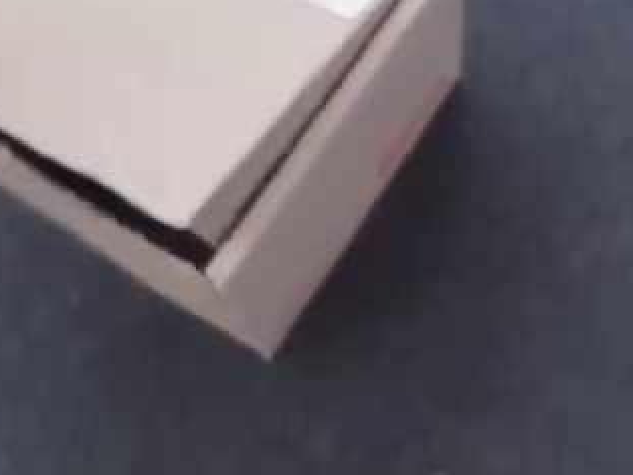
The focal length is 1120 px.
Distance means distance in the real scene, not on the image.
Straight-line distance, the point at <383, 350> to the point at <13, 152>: 137 millimetres.
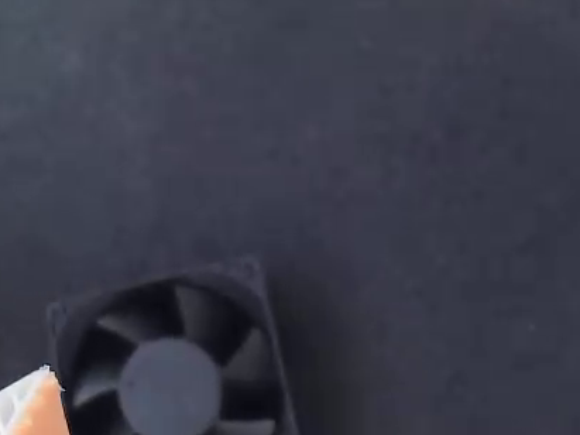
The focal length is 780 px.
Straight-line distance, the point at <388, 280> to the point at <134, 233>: 114 millimetres.
